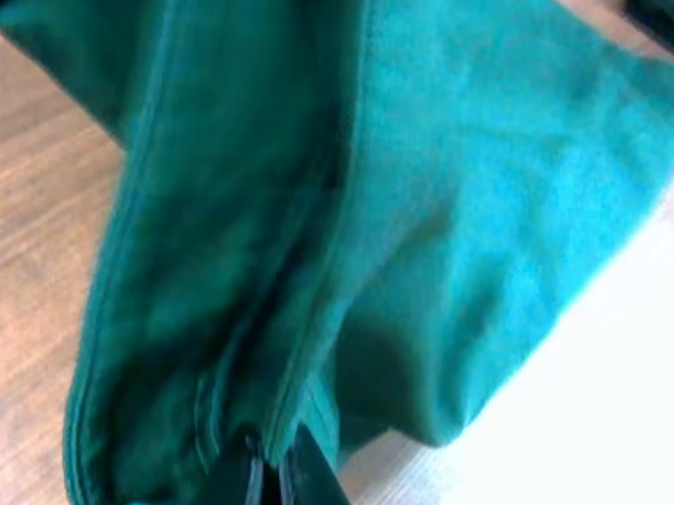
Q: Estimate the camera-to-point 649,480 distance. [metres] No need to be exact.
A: 0.26 meters
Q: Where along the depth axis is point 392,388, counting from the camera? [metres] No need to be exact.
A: 0.24 meters
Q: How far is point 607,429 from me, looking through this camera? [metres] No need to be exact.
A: 0.27 meters
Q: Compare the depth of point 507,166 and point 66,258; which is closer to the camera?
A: point 66,258
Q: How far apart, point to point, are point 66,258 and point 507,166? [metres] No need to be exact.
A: 0.22 meters
